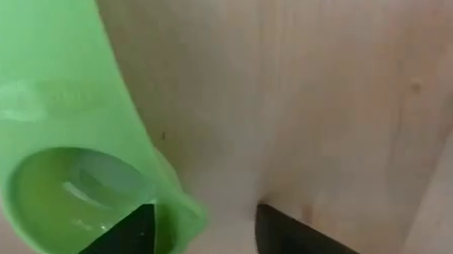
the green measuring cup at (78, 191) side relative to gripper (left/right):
left
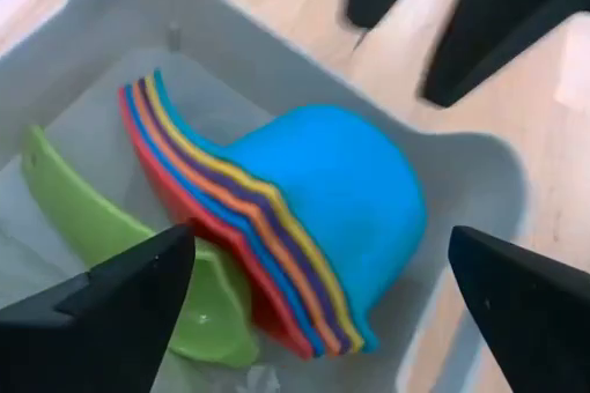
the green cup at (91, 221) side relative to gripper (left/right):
left
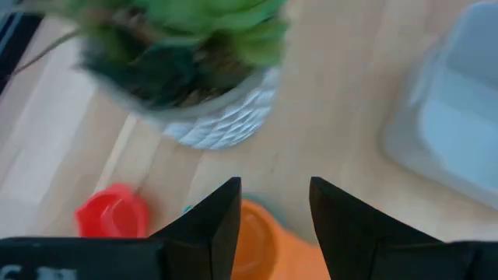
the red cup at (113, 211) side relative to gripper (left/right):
left
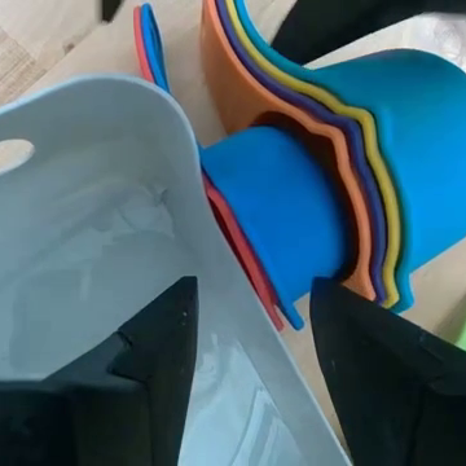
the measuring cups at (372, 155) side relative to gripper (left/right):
right
